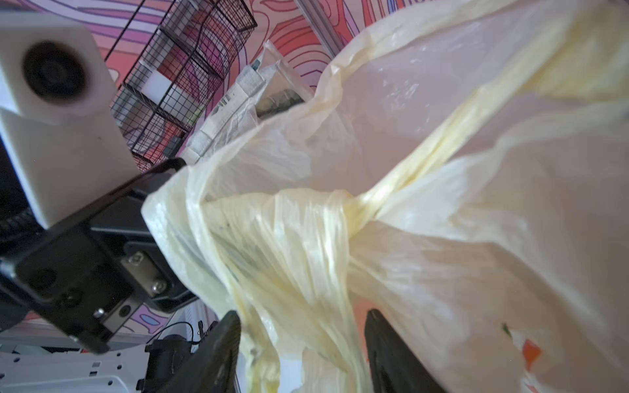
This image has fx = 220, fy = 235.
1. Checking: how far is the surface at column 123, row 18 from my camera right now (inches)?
Estimated at 17.2 in.
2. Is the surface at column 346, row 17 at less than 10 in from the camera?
No.
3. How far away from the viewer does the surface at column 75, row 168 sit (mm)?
It's 108 mm away.
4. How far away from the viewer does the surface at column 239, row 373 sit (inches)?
About 8.3 in.
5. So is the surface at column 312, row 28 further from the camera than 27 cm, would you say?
Yes.
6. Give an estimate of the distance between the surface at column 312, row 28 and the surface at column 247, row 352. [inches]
It's about 28.6 in.
